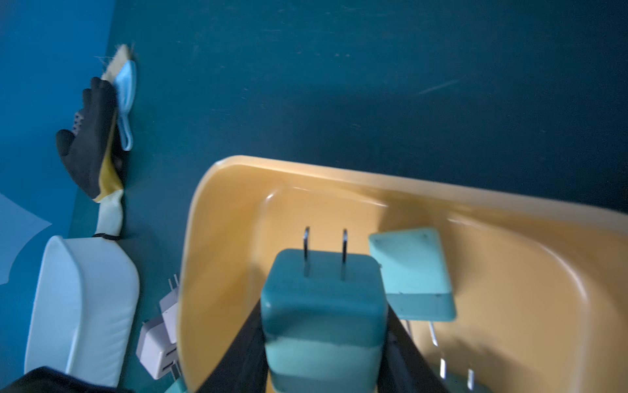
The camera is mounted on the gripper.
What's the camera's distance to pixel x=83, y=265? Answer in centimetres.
around 27.4 cm
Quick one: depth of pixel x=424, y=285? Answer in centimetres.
around 11.9 cm
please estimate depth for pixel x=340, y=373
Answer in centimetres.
around 7.5 cm
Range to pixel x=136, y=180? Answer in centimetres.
around 33.6 cm
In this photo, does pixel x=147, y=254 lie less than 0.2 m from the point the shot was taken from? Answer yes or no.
no
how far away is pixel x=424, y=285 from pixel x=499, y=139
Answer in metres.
around 0.091 m
